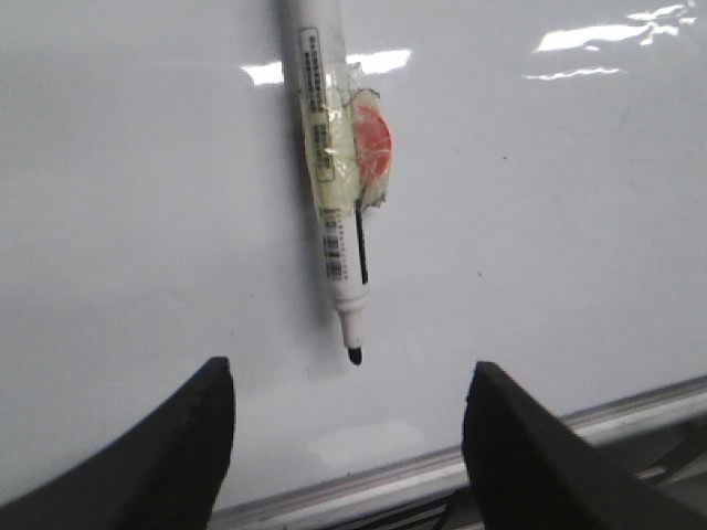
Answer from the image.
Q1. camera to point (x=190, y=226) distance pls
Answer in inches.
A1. approx. 7.2 in

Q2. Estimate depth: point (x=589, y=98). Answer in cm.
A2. approx. 20.9 cm

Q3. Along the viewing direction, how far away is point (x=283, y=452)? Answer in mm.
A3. approx. 213 mm

